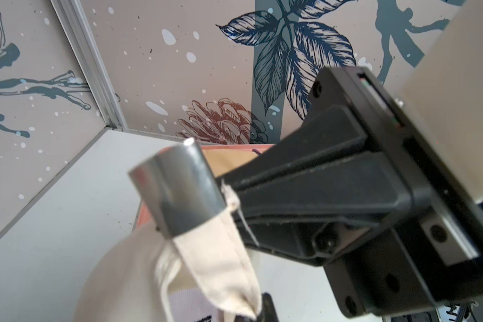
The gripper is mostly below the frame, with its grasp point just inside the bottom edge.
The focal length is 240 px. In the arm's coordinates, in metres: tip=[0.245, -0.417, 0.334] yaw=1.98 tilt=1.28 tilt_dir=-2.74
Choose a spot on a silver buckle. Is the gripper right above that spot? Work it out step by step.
Silver buckle: pixel (176, 190)
Spot straight below the gripper: (251, 304)
Gap right in the picture ≈ -0.023 m
Gap up in the picture ≈ 0.012 m
Picture right, in the arm's axes = (cos(yaw), sin(yaw)) = (cos(1.98), sin(1.98)) = (-0.398, 0.917)
Picture up, in the arm's axes = (-sin(yaw), cos(yaw)) = (-0.917, -0.398)
Move = gap right × picture right + gap up × picture up = -0.023 × (-0.398, 0.917) + 0.012 × (-0.917, -0.398) = (-0.002, -0.026) m
Goal = tip + move = (0.245, -0.417) + (-0.002, -0.026) = (0.243, -0.443) m
Distance to move = √((-0.002)² + (-0.026)²) = 0.026 m
Lined up (within 0.02 m)? 0.026 ≥ 0.02, so no
